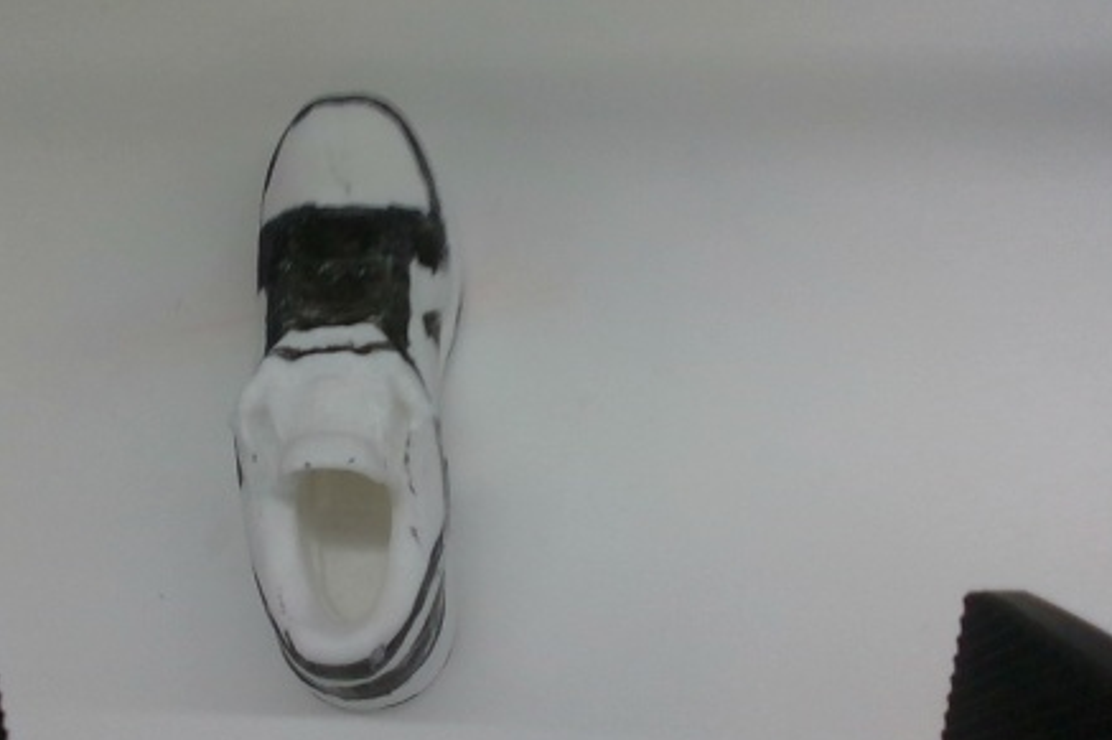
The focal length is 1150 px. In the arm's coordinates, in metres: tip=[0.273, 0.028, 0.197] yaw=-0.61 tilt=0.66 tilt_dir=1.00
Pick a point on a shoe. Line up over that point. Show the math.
Shoe: pixel (352, 400)
Where the gripper would land: (496, 728)
Error right in the image ≈ -0.032 m
Error up in the image ≈ 0.068 m
Image right, in the arm's axes = (cos(yaw), sin(yaw)) = (cos(-0.61), sin(-0.61)) = (0.820, -0.573)
Image up, in the arm's axes = (-sin(yaw), cos(yaw)) = (0.573, 0.820)
Move = error right · image right + error up · image up = -0.032 · (0.820, -0.573) + 0.068 · (0.573, 0.820) = (0.013, 0.074) m
Goal = tip + move = (0.273, 0.028) + (0.013, 0.074) = (0.286, 0.102) m
Distance to move = √(0.013² + 0.074²) = 0.075 m
Already lined up (within 0.02 m)? 0.075 ≥ 0.02, so no
